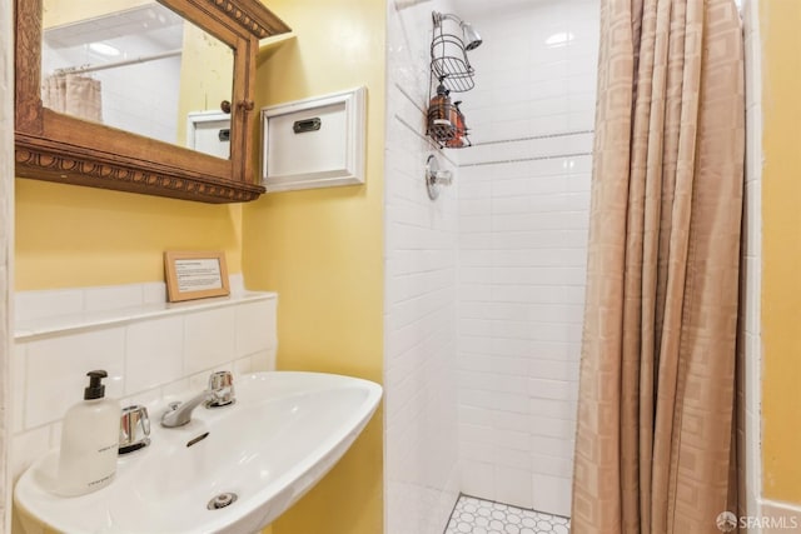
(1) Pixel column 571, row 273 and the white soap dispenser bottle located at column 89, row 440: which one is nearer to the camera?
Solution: white soap dispenser bottle located at column 89, row 440
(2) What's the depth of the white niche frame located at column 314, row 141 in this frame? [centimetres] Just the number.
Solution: 121.4
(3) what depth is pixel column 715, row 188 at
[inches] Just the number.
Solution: 35.6
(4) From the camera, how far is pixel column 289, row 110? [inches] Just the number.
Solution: 49.1
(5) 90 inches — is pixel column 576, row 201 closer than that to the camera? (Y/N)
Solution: Y
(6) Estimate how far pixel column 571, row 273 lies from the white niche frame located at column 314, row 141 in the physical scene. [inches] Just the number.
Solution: 41.5
